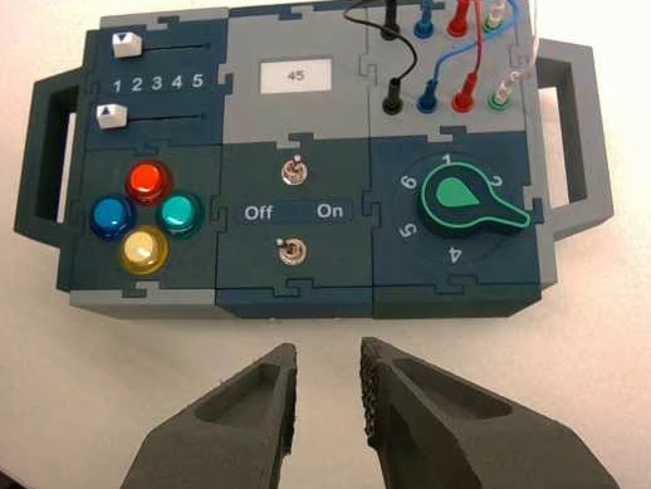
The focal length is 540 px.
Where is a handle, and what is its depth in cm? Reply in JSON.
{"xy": [566, 60], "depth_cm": 34.3}
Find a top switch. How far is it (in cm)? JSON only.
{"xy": [126, 39], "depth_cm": 37.4}
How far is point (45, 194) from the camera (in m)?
0.387
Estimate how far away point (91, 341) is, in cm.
43.4
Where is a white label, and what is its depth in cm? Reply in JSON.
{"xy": [299, 76], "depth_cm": 36.5}
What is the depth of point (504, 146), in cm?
33.2
